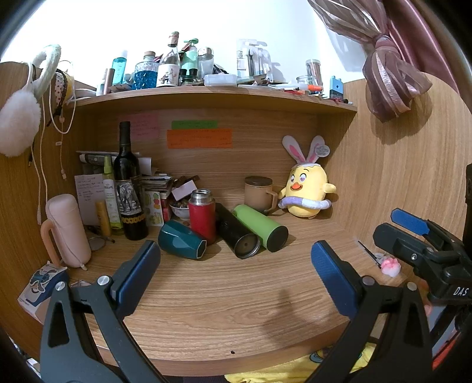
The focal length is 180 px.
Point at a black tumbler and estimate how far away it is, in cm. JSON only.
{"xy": [236, 234], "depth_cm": 37.3}
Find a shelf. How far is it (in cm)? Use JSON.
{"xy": [206, 97], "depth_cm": 37.2}
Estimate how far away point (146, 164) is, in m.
0.436
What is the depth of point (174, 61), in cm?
32.5
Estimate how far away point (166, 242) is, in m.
0.355
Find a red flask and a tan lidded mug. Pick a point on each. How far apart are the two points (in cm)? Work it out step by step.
Red flask: pixel (202, 214), depth ≈ 39.4 cm
Tan lidded mug: pixel (259, 194), depth ≈ 55.3 cm
Difference in the image plane ≈ 15.1 cm
Depth difference = 55.3 - 39.4 = 15.9 cm
Distance = sqrt(difference in the image plane^2 + depth difference^2) = sqrt(15.1^2 + 15.9^2) = 21.9 cm
